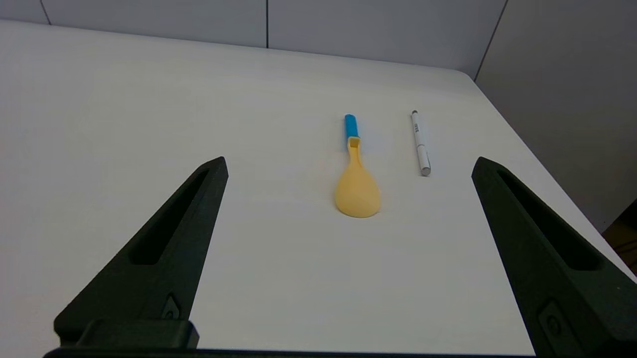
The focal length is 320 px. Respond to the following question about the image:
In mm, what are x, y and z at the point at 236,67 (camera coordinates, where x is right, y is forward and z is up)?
(-143, 552, 193)

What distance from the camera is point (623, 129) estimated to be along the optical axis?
24.12 inches

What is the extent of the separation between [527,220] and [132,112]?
1.459 feet

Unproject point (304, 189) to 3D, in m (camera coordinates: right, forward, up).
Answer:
(-0.015, 0.314, -0.010)

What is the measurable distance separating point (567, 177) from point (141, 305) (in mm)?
852

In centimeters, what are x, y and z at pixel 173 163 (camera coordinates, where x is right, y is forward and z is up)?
(-15.1, 33.2, 1.6)

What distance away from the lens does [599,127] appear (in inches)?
24.41

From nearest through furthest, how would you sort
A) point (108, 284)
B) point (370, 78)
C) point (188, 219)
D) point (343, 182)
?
point (108, 284) → point (188, 219) → point (343, 182) → point (370, 78)

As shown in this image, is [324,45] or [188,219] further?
[324,45]

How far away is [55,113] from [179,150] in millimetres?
187

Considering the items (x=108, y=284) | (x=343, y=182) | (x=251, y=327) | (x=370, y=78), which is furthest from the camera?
(x=370, y=78)

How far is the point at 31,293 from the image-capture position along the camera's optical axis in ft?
0.700

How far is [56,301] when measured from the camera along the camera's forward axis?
0.210 meters

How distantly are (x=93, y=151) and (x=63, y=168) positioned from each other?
0.033 meters

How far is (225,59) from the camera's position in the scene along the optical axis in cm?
57.7

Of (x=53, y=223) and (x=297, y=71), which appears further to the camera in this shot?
(x=297, y=71)

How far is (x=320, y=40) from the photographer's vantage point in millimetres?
600

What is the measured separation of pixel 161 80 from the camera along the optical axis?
48.8 cm

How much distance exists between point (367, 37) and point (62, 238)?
1.780 feet

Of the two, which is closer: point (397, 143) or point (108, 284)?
point (108, 284)

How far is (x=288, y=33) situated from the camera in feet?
1.965

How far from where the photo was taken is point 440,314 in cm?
22.3

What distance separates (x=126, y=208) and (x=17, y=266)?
7.8 centimetres
